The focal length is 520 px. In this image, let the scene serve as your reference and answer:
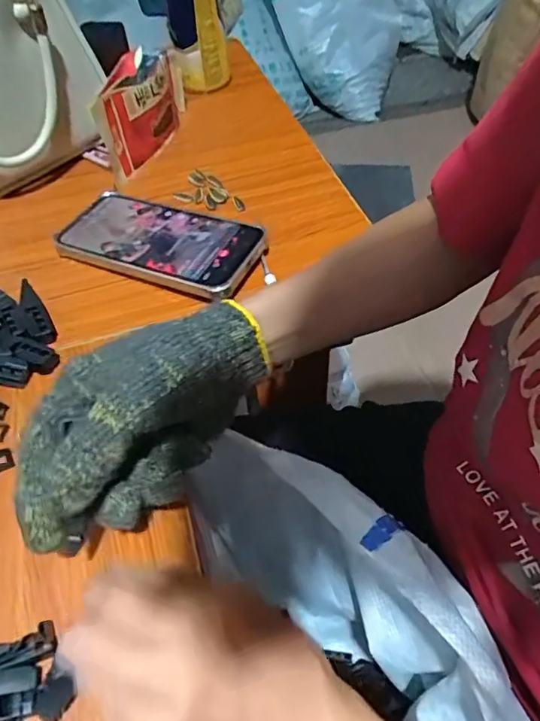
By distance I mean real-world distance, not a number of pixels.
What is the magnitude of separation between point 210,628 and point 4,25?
0.454 meters

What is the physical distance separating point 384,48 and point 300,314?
165.1 centimetres

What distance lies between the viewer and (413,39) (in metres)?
1.875

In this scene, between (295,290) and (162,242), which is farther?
(162,242)

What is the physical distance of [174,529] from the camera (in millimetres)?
289

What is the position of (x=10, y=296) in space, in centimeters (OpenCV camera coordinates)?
(-20.1, -5.0, 40.3)

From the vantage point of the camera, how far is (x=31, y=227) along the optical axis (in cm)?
46.3

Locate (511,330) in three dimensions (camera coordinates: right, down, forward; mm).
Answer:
(127, -16, 274)

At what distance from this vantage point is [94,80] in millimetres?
507

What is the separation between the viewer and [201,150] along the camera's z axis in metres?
0.526

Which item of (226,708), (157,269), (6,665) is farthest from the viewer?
(157,269)

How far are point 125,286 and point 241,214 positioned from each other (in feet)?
0.407

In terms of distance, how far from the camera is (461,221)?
0.335 meters

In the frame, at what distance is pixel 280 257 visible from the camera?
44.1cm

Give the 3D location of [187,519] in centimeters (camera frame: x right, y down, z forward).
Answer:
(-4.6, 8.9, 29.2)

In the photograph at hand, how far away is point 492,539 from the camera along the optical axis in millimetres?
312

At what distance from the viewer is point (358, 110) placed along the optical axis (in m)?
1.661

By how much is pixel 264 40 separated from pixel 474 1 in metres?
0.662

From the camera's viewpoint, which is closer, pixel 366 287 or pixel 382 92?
pixel 366 287

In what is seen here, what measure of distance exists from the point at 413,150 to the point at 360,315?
157.5 cm

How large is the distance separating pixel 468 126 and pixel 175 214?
1.660 m

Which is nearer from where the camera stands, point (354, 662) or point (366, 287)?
point (366, 287)

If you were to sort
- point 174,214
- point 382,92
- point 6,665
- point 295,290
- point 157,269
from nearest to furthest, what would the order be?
point 6,665 < point 295,290 < point 157,269 < point 174,214 < point 382,92
